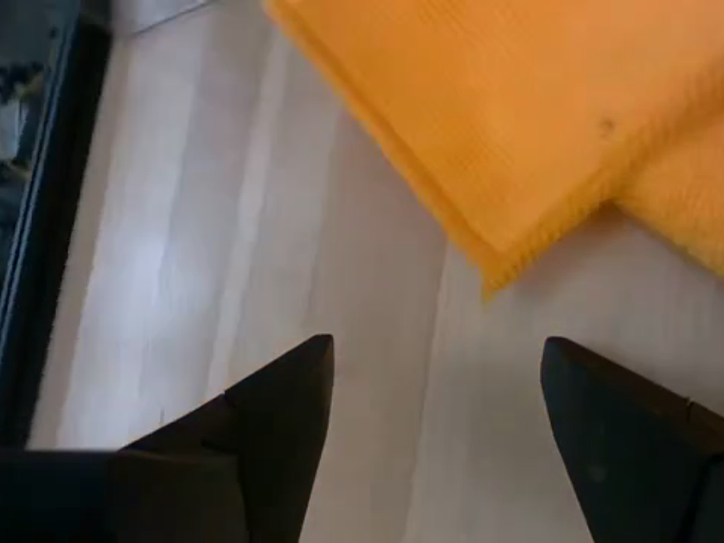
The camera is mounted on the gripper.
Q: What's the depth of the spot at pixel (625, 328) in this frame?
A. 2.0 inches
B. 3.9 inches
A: B.
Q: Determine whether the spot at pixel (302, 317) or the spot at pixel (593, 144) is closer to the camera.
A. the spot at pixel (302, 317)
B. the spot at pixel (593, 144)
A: B.
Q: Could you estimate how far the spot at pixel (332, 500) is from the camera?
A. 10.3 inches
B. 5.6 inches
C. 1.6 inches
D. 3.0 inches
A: B.
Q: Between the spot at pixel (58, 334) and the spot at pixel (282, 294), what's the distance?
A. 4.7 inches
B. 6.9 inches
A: B.
